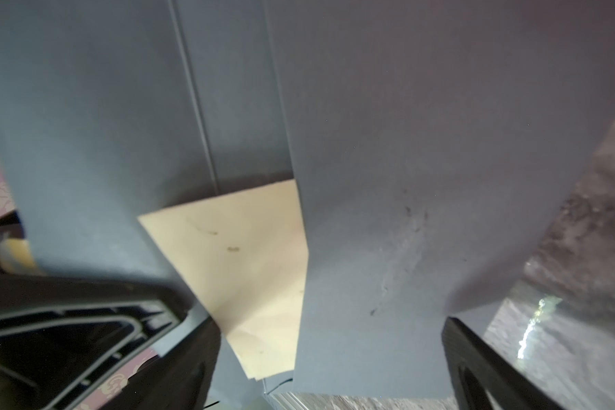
What's the horizontal offset of the cream letter paper at pixel (245, 269) from the tool tip in this view?
Answer: 31 mm left
In the wrist cam view, is the cream letter paper at pixel (245, 269) up or down from where the gripper points, and by how much?
Answer: 29 mm up
Give the depth of the cream letter paper at pixel (245, 269) relative to the camera.
Answer: 84 mm
